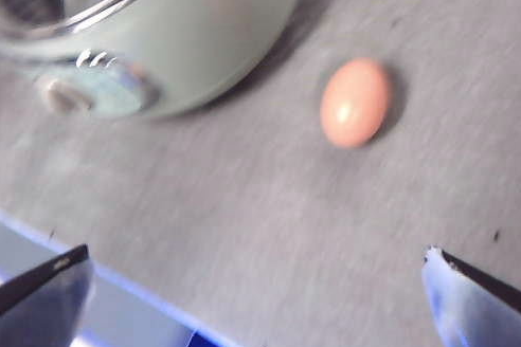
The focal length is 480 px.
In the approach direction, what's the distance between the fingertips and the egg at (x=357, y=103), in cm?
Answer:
Looks like 18.4 cm.
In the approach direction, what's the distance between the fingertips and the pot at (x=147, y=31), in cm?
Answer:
Looks like 18.3 cm.
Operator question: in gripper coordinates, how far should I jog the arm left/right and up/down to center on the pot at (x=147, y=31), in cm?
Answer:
Move the gripper 6.7 cm left and 4.4 cm up.
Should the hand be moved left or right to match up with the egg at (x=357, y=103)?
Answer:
Easy: right.
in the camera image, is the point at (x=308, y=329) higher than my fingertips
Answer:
No.
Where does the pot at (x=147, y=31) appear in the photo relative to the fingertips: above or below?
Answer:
The pot at (x=147, y=31) appears above the fingertips in the photo.
